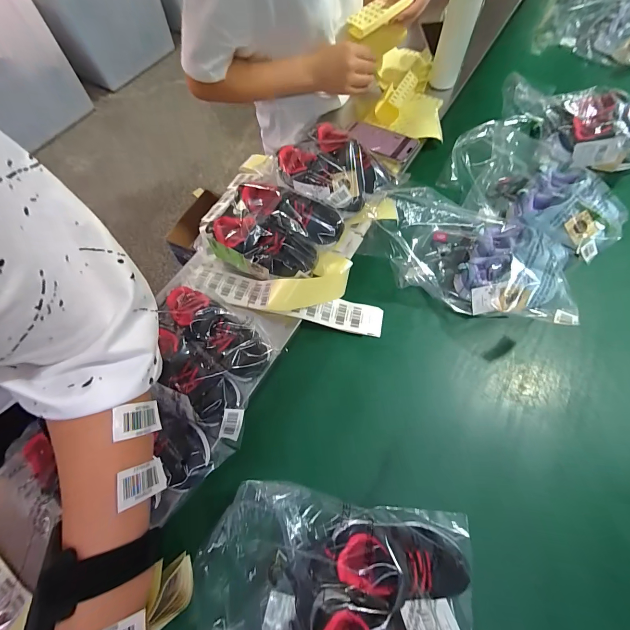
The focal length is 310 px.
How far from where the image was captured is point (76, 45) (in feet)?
5.389

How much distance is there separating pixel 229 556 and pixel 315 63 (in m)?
0.794

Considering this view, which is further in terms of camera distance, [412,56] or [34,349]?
[412,56]

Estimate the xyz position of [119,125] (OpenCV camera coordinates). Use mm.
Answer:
(-1104, -1071, 1727)

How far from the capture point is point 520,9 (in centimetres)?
93.7

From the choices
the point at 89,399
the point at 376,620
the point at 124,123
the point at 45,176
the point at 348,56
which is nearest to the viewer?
the point at 45,176

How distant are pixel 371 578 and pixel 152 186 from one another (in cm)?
175.9

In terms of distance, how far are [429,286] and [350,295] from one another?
5.16 inches

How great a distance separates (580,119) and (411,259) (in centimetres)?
44.4

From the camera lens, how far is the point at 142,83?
1.834m

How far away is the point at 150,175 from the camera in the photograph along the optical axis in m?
1.580

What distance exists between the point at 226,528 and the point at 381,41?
0.924m

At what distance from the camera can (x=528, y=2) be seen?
3.113 ft

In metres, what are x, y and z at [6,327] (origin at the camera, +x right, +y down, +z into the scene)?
(-0.165, 0.007, 0.163)

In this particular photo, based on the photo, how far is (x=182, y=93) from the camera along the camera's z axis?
182.3 centimetres

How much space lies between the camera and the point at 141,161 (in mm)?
1616

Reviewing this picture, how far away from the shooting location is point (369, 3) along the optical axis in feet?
1.960

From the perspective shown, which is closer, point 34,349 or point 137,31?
point 34,349

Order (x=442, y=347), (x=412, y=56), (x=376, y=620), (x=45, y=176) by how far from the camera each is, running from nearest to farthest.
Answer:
(x=45, y=176) → (x=376, y=620) → (x=442, y=347) → (x=412, y=56)

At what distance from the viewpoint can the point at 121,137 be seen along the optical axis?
5.553ft

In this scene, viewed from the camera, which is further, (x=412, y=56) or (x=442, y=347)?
(x=412, y=56)

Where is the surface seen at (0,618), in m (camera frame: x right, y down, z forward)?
(-0.359, 0.346, 0.348)

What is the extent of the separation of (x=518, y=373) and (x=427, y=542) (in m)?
0.279
